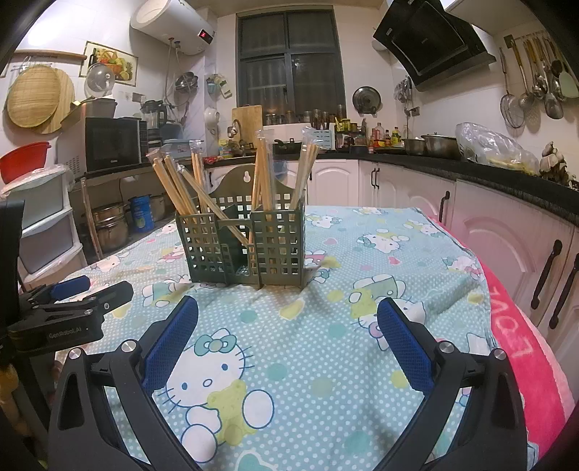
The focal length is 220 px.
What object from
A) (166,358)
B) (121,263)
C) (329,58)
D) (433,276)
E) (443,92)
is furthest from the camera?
(329,58)

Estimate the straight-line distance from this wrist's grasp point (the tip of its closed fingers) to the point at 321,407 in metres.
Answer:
0.096

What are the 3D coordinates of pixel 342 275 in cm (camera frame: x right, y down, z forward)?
(7.9, 5.3, 31.1)

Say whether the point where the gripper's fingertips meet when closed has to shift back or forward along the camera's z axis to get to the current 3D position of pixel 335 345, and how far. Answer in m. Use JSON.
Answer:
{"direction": "forward", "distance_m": 0.066}

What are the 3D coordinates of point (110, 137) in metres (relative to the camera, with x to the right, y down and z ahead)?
(-0.840, -0.477, 0.719)

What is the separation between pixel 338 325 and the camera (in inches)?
8.66

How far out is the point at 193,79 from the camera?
60.88 inches

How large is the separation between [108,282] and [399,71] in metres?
2.555

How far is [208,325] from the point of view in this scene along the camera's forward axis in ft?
0.753

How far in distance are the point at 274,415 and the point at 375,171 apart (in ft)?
4.379

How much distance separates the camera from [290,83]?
1.975 meters

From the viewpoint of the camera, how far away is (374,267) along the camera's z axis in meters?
0.326

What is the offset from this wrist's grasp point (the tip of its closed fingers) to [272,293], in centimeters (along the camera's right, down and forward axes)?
(-2.1, 3.5, 15.7)

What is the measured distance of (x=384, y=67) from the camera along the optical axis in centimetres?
165.9

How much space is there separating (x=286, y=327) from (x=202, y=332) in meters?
0.094

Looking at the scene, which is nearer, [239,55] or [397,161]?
[397,161]

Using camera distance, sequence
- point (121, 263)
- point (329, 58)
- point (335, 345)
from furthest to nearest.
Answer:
point (329, 58), point (121, 263), point (335, 345)

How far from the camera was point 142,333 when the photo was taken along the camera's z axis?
205 millimetres

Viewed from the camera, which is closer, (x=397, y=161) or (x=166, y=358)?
(x=166, y=358)

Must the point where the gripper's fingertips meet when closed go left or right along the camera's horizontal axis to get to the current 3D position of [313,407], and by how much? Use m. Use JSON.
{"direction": "right", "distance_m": 0.019}

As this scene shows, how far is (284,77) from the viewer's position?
6.510 feet

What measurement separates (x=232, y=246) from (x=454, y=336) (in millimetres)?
300

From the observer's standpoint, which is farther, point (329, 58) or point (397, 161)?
point (329, 58)

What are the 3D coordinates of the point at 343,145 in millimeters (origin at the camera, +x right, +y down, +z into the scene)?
(530, -890, 1946)

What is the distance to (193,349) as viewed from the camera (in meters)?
0.193

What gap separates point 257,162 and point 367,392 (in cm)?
25.3

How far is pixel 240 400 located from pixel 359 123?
2.328 meters
